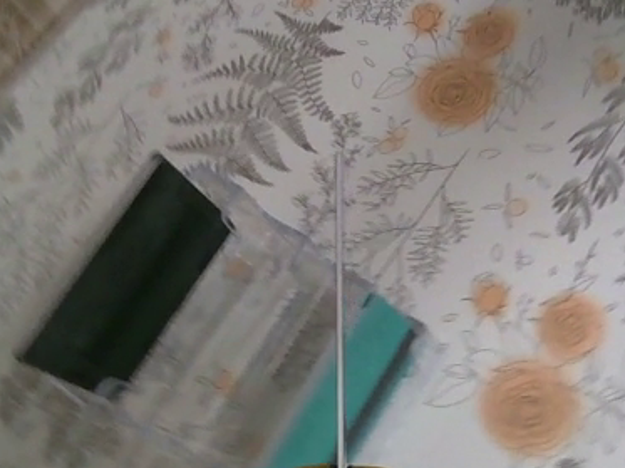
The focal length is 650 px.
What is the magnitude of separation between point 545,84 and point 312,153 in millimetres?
130

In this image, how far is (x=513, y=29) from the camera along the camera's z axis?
1.197ft

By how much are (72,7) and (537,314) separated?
39.1 cm

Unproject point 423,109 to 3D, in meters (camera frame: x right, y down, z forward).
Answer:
(0.061, -0.068, 0.360)

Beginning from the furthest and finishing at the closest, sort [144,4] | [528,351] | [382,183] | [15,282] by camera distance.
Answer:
1. [144,4]
2. [15,282]
3. [382,183]
4. [528,351]

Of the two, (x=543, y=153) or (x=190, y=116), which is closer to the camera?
(x=543, y=153)

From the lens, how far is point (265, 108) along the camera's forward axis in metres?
0.390

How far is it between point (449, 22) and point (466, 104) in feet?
0.191

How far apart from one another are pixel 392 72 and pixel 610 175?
132 millimetres

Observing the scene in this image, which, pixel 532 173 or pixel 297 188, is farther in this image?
pixel 297 188

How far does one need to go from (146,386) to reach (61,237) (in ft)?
0.378

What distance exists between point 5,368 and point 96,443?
0.253 ft

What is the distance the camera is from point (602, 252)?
0.301 metres

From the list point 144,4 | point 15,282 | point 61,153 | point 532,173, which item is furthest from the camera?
point 144,4

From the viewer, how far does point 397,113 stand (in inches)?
14.32

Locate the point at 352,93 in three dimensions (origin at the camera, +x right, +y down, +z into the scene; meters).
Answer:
(0.023, -0.080, 0.377)

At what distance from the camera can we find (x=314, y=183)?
360 mm

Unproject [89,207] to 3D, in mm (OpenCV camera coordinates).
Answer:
(-134, -16, 397)

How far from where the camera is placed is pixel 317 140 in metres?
0.371

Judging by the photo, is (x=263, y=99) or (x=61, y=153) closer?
(x=263, y=99)

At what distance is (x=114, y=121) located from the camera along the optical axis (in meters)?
0.420

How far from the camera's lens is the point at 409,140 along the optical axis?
0.354 metres

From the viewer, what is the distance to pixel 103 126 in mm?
421
